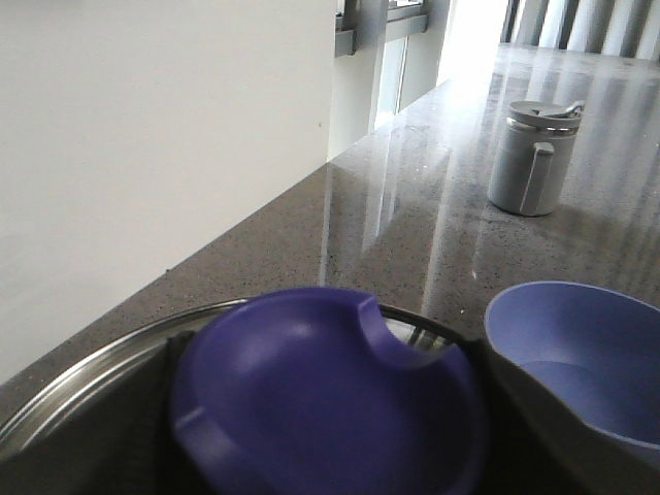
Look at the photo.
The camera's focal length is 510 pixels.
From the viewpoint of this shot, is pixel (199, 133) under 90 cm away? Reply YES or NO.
YES
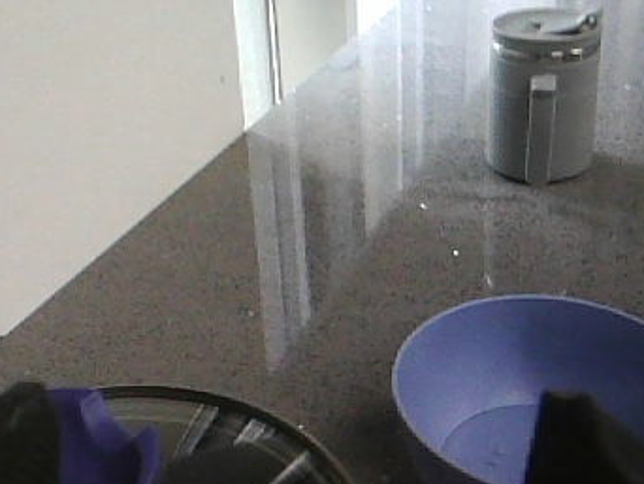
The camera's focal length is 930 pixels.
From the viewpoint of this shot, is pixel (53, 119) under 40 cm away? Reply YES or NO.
NO
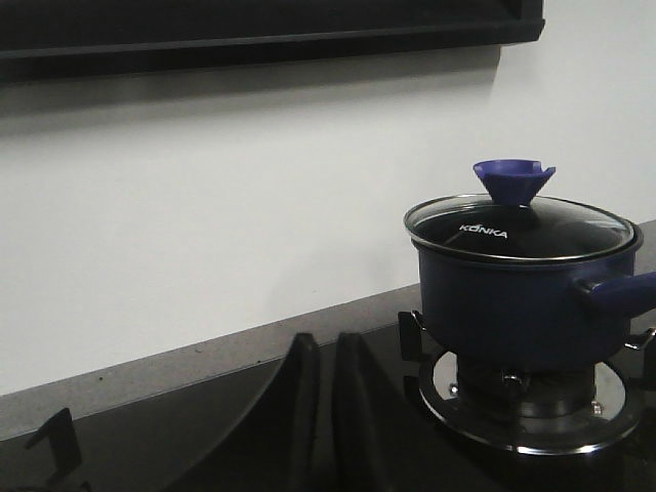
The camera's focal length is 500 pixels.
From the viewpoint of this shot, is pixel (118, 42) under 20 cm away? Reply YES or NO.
NO
